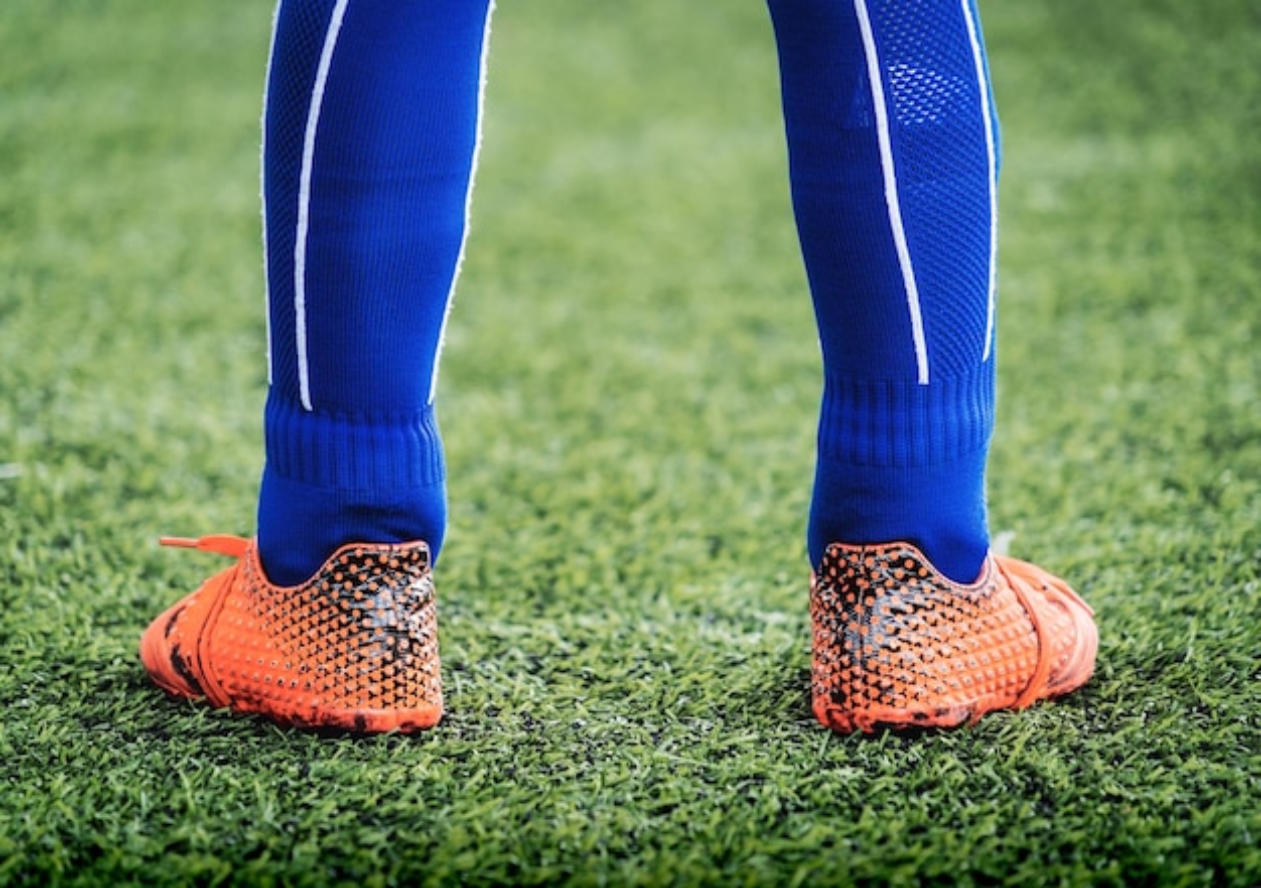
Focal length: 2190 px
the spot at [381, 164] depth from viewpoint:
0.880 m
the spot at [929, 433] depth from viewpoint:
0.908 m
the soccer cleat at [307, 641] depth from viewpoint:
0.919 m
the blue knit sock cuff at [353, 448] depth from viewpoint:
0.907 m
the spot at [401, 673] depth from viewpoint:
0.927 m
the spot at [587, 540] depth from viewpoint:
1.213 m
